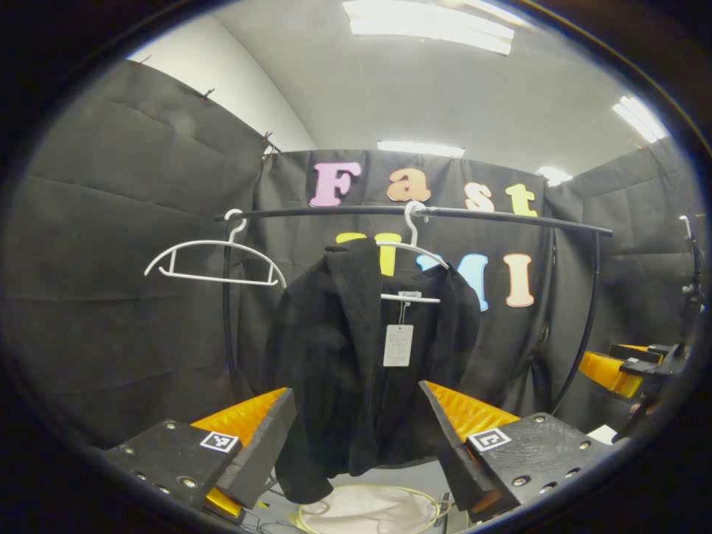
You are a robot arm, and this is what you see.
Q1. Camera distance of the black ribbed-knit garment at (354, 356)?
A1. 0.32 metres

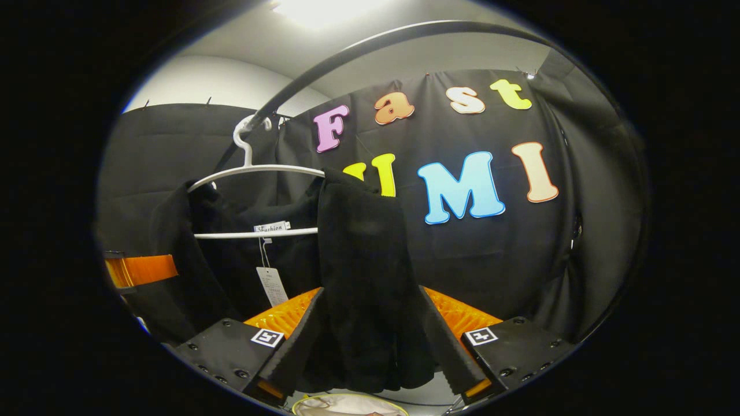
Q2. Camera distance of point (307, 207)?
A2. 0.22 metres

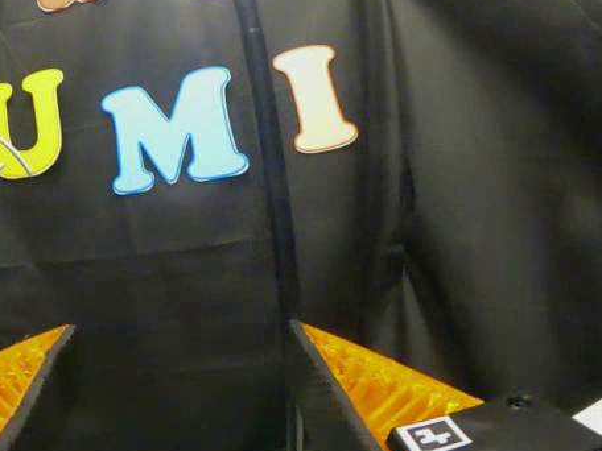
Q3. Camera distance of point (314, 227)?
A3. 1.02 metres

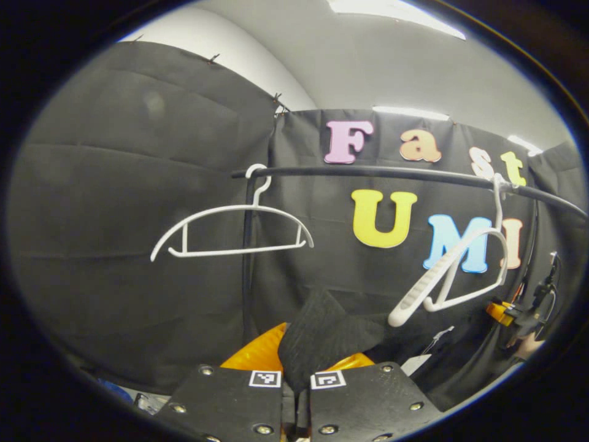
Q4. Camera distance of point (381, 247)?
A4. 0.89 metres

